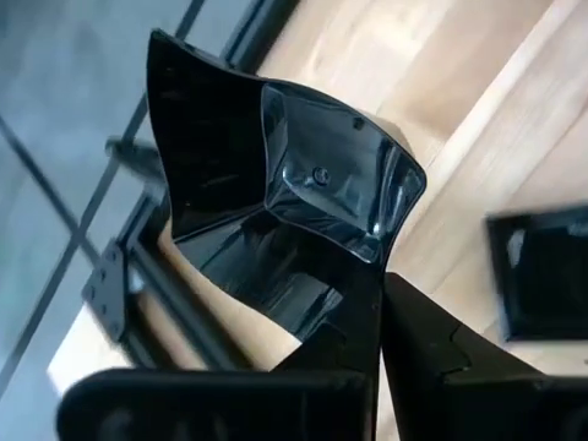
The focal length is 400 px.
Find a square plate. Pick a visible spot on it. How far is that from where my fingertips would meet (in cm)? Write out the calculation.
Where the fingertips would meet: at (367, 293), depth ≈ 11.0 cm
Square plate: at (567, 256), depth ≈ 19.9 cm
Ahead = object depth - fingertip depth = 19.9 - 11.0 = 8.9 cm
Right of the fingertips ≈ 11.0 cm
Down from the fingertips ≈ -0.3 cm
Straight-line distance = √(ahead² + right² + down²) = √(8.9² + 11.0² + (-0.3)²) = 14.2 cm
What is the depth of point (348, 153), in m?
0.122
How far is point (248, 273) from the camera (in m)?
0.136
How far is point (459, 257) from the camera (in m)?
0.221
